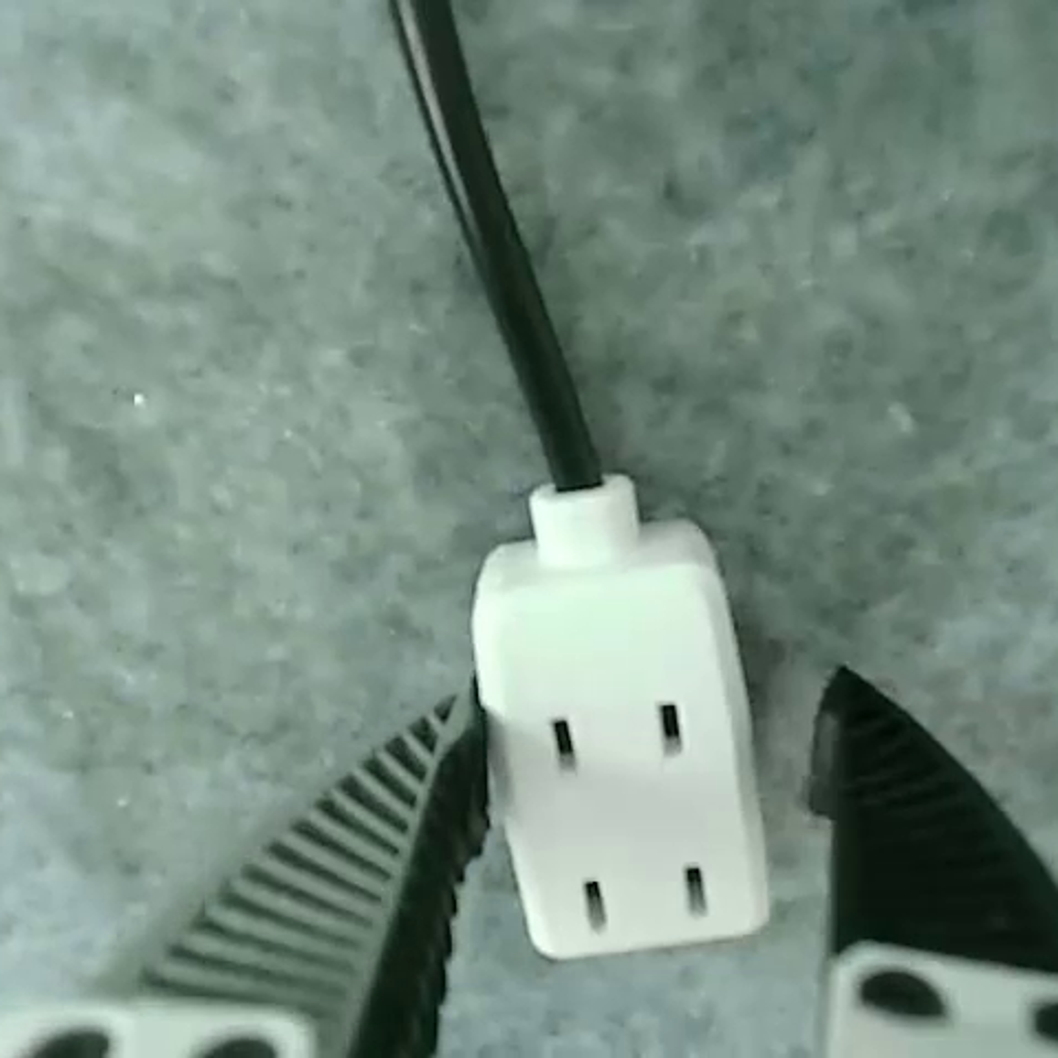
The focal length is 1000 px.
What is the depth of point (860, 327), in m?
0.110
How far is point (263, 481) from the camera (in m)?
0.124
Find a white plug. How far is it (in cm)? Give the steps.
Pixel: (609, 673)
Edge pixels: (491, 730), (746, 698)
Span in pixels = √((746 - 491)² + (730 - 698)²) = 257 px
Real span ≈ 2.9 cm
Depth = focal length × real span / span in pixels = 1000 × 2.9 / 257 = 11.3 cm
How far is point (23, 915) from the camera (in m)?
0.163
